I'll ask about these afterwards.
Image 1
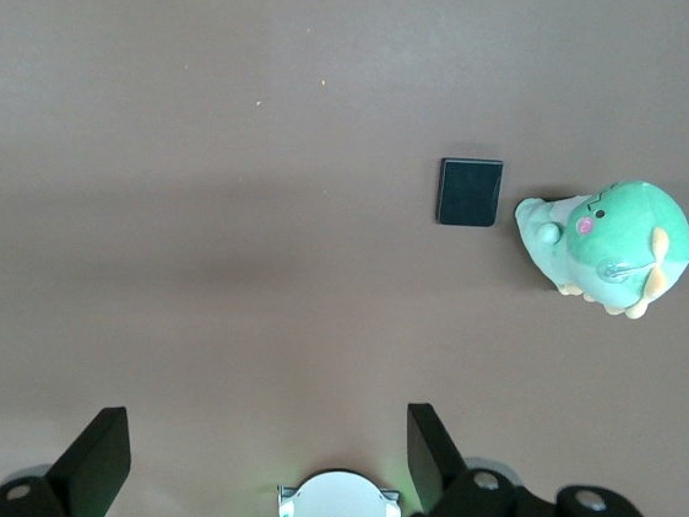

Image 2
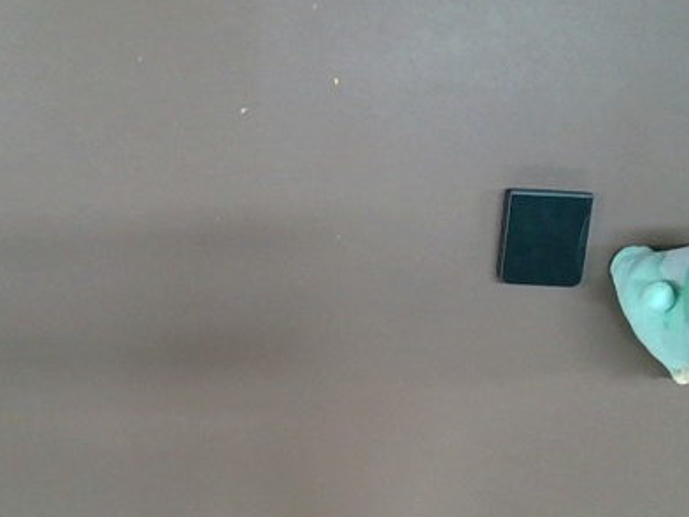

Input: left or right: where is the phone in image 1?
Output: right
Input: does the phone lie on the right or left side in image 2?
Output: right
